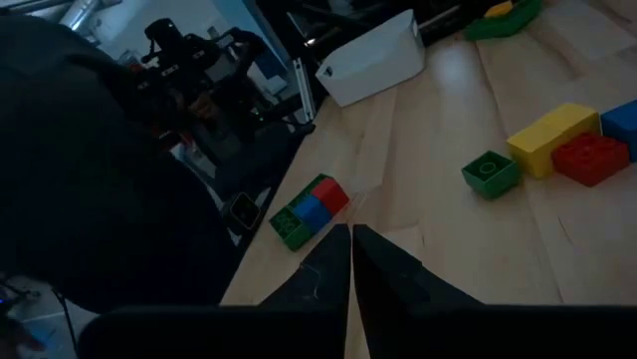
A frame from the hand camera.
> Trimming one side off the image so that the yellow block seen at column 571, row 120 stays in, which side goes, the left or right?
left
> To tow the blue brick seen at column 311, row 210 over to the yellow block seen at column 571, row 120, which way should the robot drag it, right or left?
right
> Going from the top of the image toward the bottom, which do you get to later: the yellow block seen at column 571, row 120 or the blue brick seen at column 311, row 210?
the blue brick
> Suppose a leash fixed at the camera lets a toy go as far as the blue brick seen at column 311, row 210 at most. Could the toy get to the yellow block seen at column 571, row 120?
yes
